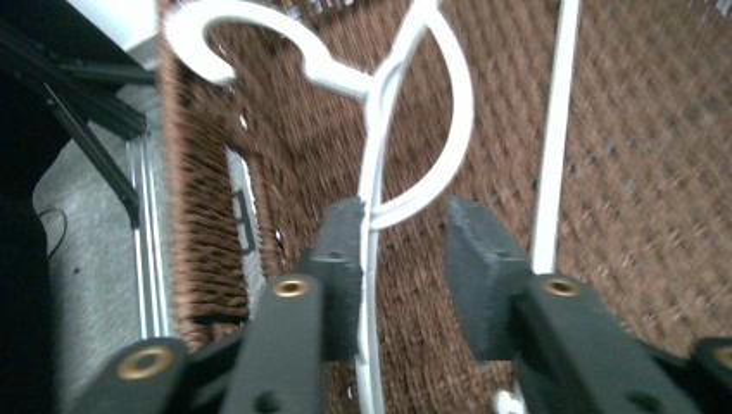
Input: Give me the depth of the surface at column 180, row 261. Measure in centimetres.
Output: That's 10.5 centimetres.
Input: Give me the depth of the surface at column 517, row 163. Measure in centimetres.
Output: That's 20.4 centimetres.
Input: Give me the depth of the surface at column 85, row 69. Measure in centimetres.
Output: That's 100.6 centimetres.
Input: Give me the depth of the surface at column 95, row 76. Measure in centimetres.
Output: That's 103.0 centimetres.
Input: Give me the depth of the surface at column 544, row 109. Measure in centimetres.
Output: That's 21.0 centimetres.
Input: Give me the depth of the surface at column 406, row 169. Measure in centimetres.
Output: That's 22.3 centimetres.
